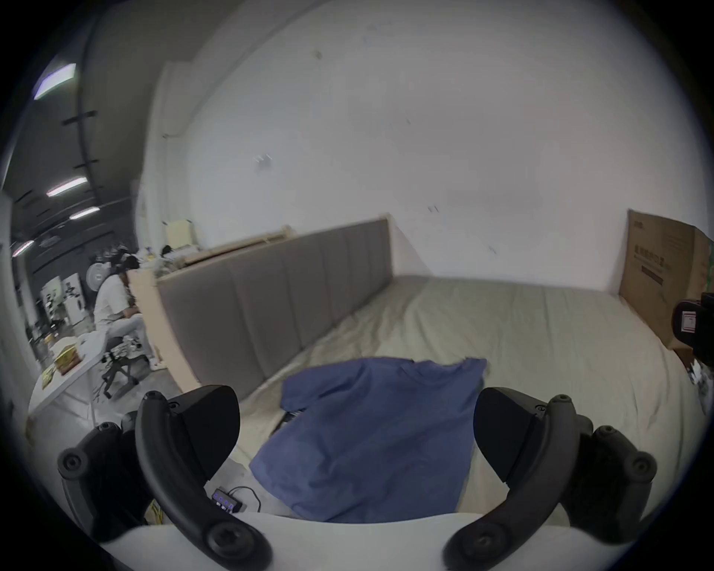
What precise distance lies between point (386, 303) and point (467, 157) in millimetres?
879

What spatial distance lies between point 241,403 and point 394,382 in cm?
39.3

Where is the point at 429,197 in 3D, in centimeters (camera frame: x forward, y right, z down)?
(107.0, 40.1, -49.4)

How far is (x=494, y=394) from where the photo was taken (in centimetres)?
6.6

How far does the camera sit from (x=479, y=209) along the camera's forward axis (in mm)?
957

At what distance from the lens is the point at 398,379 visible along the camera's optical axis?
467 millimetres

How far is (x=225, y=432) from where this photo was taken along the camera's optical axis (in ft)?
0.198

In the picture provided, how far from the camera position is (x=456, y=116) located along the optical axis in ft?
2.665

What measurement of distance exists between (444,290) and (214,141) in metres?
2.930

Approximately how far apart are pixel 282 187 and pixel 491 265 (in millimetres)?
1593

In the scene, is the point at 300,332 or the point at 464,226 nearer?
the point at 300,332

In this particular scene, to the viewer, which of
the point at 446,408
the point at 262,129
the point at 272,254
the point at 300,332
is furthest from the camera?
the point at 262,129

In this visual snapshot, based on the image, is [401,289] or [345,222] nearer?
[401,289]

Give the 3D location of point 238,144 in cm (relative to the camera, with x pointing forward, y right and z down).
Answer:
(158.9, -118.7, -142.7)

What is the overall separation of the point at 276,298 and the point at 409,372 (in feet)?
1.299

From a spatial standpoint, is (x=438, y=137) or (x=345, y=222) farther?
(x=345, y=222)

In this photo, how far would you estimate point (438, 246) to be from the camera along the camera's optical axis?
3.740 feet

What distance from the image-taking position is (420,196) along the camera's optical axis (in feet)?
3.582

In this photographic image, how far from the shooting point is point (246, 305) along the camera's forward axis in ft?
1.540

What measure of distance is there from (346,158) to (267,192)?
2.693ft

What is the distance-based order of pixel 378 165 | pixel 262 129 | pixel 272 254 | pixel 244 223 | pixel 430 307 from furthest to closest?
pixel 244 223 → pixel 262 129 → pixel 378 165 → pixel 430 307 → pixel 272 254

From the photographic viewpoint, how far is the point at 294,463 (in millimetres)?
285

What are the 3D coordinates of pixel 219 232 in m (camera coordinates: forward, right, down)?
(2.259, -1.743, -0.690)
